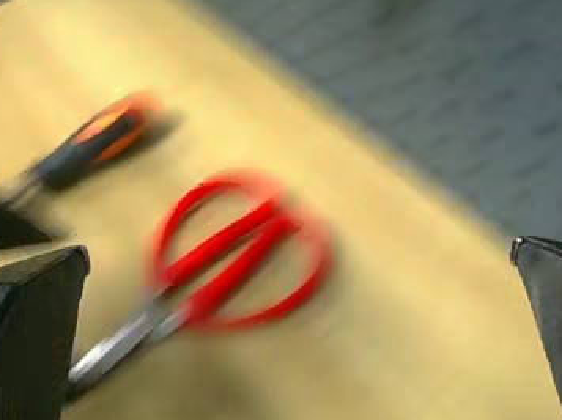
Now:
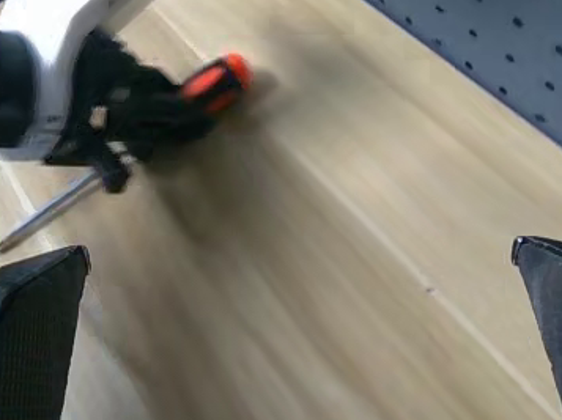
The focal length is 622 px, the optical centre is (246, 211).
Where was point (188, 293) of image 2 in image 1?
[82, 337]
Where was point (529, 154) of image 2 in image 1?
[429, 207]
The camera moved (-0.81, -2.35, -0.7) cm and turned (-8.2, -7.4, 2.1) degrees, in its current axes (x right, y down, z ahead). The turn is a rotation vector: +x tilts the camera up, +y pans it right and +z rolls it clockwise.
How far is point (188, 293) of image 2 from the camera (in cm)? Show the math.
In image 1: (82, 337)
Lens distortion: small
Without the rotation = (82, 337) rotated by (8.2, 7.4, -2.1) degrees = (171, 249)
Parallax in y = 249 - 293 = -44 px
Pixels from centre = 249 - 211 = 38 px
Depth = (focal length · move down - pixels from centre · move ahead) / parallax = (622 · (-2.35) - 38 · (-0.7)) / (-44) = (-1461.7 - (-26.6)) / (-44) = -1435.1 / (-44) = 32.6 cm
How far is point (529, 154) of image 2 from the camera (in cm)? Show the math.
In image 1: (429, 207)
Lens distortion: small
Without the rotation = (429, 207) rotated by (8.2, 7.4, -2.1) degrees = (521, 106)
Parallax in y = 106 - 154 = -48 px
Pixels from centre = 106 - 211 = -105 px
Depth = (focal length · move down - pixels from centre · move ahead) / parallax = (622 · (-2.35) - (-105) · (-0.7)) / (-48) = (-1461.7 - 73.5) / (-48) = -1535.2 / (-48) = 32.0 cm
